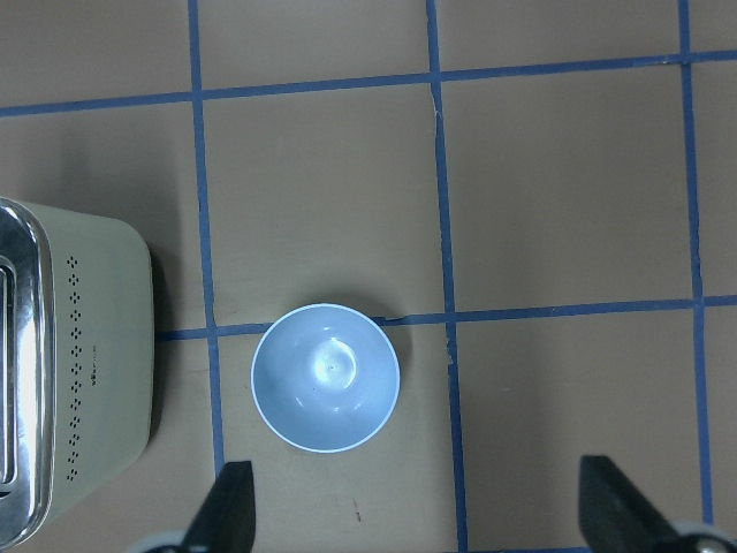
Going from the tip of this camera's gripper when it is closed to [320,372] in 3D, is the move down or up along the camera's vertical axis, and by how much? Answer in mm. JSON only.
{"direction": "down", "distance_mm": 38}

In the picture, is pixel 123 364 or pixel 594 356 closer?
pixel 123 364

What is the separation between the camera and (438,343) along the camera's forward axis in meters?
0.53

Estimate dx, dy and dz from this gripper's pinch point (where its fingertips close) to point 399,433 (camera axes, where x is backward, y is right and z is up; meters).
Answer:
(-0.370, 0.013, -0.099)

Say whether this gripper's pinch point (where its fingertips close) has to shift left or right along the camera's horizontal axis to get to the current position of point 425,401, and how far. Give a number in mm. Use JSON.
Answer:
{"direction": "right", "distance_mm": 40}

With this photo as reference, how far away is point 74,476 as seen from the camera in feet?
1.33

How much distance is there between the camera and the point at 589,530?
0.14 meters

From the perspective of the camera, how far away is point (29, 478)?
1.231ft

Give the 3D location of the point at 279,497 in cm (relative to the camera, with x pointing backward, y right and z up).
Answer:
(-53.5, -9.5, -22.3)

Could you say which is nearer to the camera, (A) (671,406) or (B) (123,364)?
(B) (123,364)

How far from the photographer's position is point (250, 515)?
0.460ft

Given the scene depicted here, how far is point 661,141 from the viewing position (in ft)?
1.69

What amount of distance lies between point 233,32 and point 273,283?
0.25 metres

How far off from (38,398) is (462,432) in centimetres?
36.4

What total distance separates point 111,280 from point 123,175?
0.14m

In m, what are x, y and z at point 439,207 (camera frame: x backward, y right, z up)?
(-0.524, 0.065, 0.066)

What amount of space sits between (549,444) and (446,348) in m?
0.14

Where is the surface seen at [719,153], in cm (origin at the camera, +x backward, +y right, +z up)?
(-51.2, 33.4, 11.8)

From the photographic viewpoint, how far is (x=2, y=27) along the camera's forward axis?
539 mm

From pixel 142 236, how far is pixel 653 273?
0.51 metres

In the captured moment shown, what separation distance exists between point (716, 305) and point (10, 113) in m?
0.73

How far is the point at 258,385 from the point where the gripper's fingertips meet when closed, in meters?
0.35

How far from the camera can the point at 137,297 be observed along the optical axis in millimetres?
488

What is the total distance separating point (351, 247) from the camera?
1.735 ft

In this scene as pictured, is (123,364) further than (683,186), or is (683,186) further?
(683,186)
